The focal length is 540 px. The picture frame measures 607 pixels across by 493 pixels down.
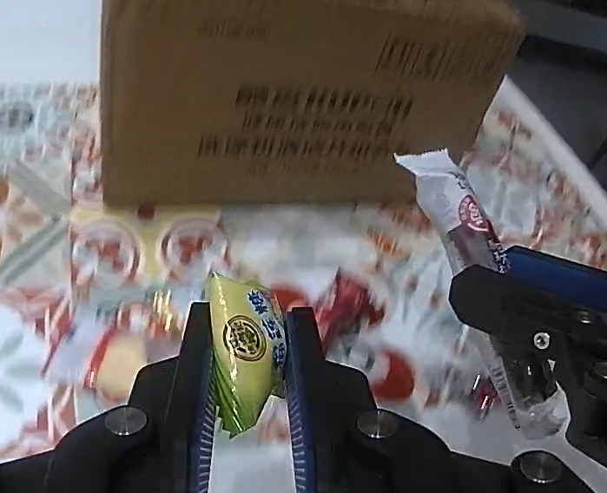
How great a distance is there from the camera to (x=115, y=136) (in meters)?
0.257

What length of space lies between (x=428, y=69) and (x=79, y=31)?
0.324 metres

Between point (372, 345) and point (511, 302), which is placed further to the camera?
point (372, 345)

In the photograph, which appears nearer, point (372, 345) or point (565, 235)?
point (372, 345)

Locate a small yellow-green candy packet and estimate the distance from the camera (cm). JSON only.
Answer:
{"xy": [247, 355], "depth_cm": 10.7}

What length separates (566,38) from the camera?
2.361m

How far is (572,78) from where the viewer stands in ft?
8.287

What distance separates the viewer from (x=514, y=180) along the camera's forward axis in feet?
1.411

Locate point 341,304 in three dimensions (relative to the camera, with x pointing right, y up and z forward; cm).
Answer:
(2.0, -3.0, 28.0)

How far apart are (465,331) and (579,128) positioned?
2236mm

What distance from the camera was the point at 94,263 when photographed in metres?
0.276

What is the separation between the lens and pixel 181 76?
238mm

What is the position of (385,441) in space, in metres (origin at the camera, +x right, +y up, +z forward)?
(0.013, -0.031, 0.079)

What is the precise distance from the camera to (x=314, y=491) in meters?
0.075

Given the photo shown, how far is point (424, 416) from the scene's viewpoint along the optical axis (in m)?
0.268

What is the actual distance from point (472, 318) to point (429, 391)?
0.135 metres

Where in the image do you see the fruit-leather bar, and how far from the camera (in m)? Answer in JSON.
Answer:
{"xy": [462, 219], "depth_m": 0.169}

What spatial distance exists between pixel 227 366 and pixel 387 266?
23.6 centimetres

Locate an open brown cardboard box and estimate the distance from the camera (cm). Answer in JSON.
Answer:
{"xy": [301, 84], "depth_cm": 26.0}

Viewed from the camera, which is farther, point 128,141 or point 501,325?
point 128,141
